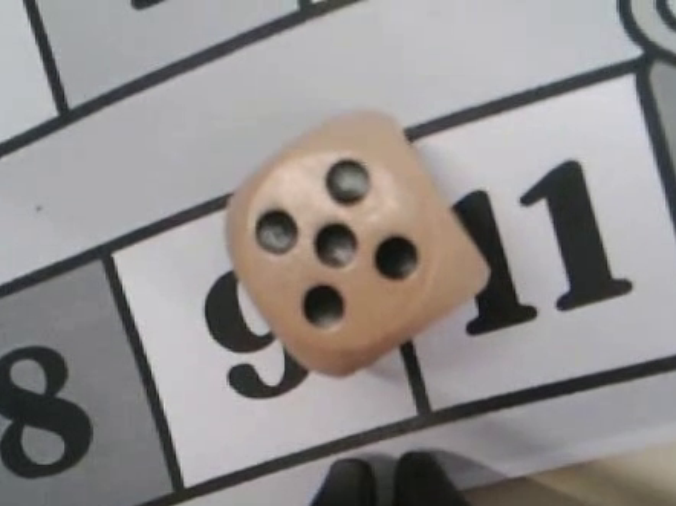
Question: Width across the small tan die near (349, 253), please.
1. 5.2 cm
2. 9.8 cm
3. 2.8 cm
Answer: 3.

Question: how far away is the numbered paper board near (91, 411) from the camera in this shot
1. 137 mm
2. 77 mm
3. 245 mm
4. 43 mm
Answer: 1.

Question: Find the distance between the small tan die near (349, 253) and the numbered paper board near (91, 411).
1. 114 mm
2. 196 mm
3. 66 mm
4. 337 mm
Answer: 3.

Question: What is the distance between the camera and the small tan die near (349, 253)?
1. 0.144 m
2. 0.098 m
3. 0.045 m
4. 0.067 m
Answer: 2.

